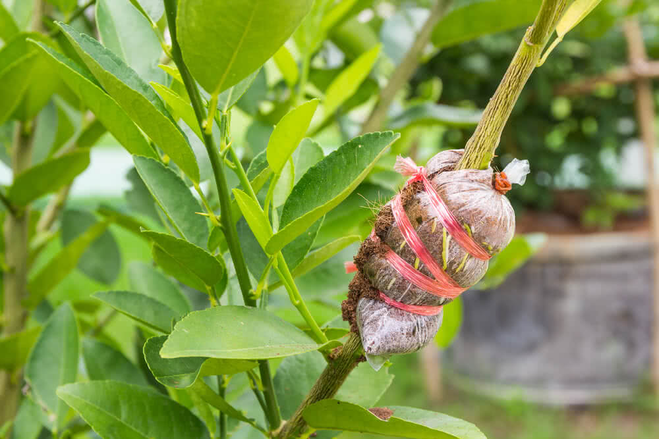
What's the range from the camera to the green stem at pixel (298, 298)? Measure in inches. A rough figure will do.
19 inches
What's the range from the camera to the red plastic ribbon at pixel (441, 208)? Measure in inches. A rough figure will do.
17 inches
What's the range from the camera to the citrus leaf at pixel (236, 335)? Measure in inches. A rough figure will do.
17 inches
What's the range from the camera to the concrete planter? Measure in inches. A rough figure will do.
78 inches
